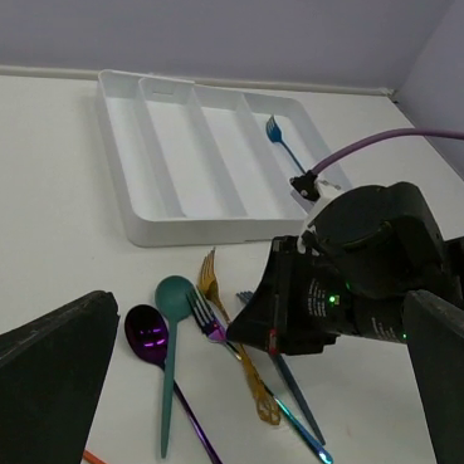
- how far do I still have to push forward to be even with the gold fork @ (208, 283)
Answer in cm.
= 21.4
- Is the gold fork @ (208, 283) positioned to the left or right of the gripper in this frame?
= left
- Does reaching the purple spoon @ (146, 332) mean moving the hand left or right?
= left
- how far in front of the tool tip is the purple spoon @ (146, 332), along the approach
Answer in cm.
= 13.8
